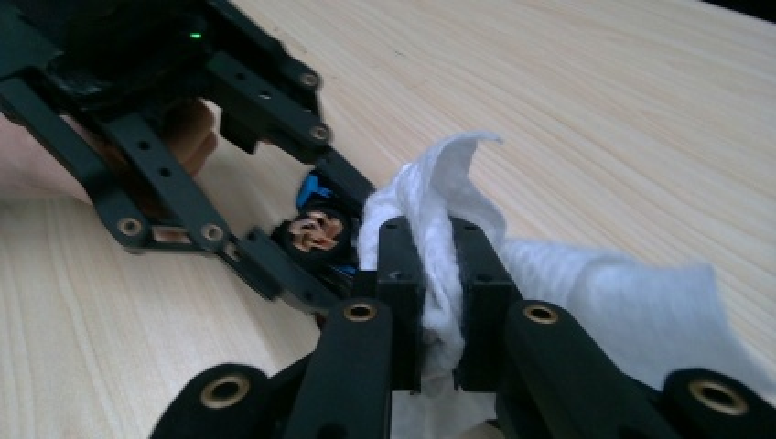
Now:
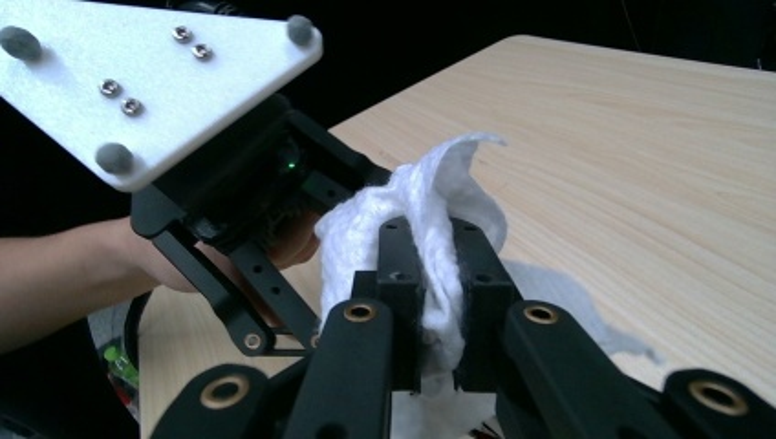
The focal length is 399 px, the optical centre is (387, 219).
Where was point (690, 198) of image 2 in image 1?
[617, 114]
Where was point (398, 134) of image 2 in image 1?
[299, 11]
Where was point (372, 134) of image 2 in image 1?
[266, 6]
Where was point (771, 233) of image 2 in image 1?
[688, 155]
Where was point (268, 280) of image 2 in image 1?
moved
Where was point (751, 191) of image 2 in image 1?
[673, 113]
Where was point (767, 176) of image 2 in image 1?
[688, 100]
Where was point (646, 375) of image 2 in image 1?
[564, 297]
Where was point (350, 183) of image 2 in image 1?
moved
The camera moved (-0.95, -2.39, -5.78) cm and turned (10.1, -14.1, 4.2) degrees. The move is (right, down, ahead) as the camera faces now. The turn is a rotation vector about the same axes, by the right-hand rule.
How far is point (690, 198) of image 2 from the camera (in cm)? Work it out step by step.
In image 1: (617, 114)
Lens distortion: small
With the camera's turn undone = (617, 114) rotated by (-10.1, 14.1, -4.2) degrees = (752, 151)
Disparity in x = 752 - 690 = 62 px
Pixels from centre = 752 - 387 = 365 px
Depth = (focal length × move right - pixels from centre × move ahead) / disparity = (399 × (-0.95) - 365 × (-5.78)) / 62 = (-379.05 - (-2109.7)) / 62 = 1730.65 / 62 = 27.9 cm
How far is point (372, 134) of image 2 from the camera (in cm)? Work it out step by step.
In image 1: (266, 6)
Lens distortion: small
With the camera's turn undone = (266, 6) rotated by (-10.1, 14.1, -4.2) degrees = (361, 101)
Disparity in y = 101 - 134 = -33 px
Pixels from centre = 101 - 219 = -118 px
Depth = (focal length × move down - pixels from centre × move ahead) / disparity = (399 × (-2.39) - (-118) × (-5.78)) / (-33) = (-953.61 - 682.04) / (-33) = -1635.65 / (-33) = 49.6 cm
